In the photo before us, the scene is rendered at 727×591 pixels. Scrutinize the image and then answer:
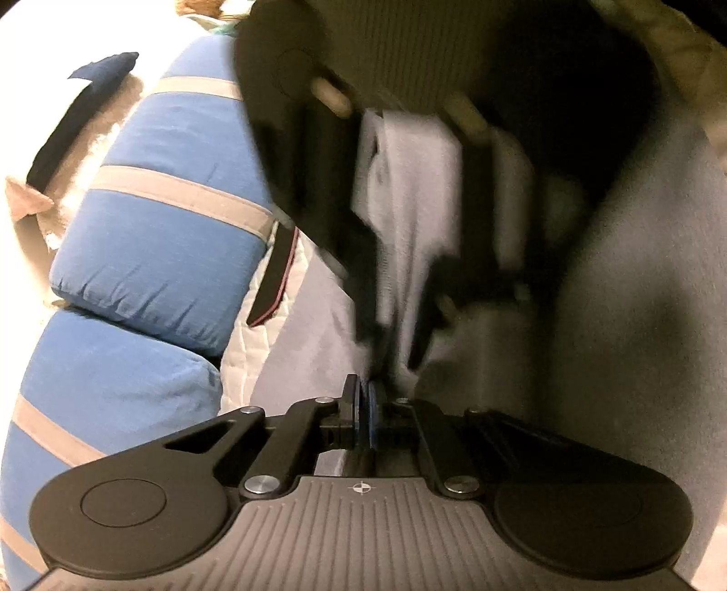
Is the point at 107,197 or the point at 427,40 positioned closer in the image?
the point at 427,40

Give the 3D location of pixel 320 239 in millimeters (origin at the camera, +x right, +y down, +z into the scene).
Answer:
(-10, -17, 85)

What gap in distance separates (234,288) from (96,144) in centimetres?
44.3

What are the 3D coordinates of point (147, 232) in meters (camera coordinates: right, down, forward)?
(-0.276, -0.096, 0.368)

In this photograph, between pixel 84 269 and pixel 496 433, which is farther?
pixel 84 269

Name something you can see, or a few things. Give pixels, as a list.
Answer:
- grey garment (636, 318)
- white quilted cover (255, 364)

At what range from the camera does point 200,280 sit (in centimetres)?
38.9

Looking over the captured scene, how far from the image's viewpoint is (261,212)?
43.0 cm

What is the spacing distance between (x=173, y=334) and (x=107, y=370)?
0.345 feet

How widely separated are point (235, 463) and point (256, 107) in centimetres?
8.6

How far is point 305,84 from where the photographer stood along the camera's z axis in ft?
0.193

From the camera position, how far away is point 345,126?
62 millimetres

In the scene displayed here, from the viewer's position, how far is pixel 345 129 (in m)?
0.062

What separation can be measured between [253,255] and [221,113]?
0.240 meters

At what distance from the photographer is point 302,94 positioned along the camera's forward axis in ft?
0.199

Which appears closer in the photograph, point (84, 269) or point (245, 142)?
point (84, 269)

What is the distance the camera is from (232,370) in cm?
38.6

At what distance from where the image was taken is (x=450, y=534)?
4.2 centimetres
